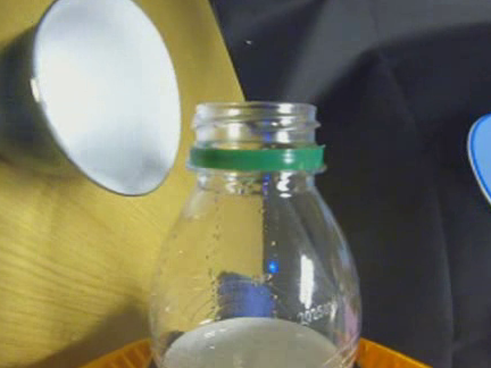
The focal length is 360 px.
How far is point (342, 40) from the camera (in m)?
0.51
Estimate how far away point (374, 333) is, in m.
0.46
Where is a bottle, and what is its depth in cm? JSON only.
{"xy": [254, 293], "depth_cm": 8.8}
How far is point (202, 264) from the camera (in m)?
0.09
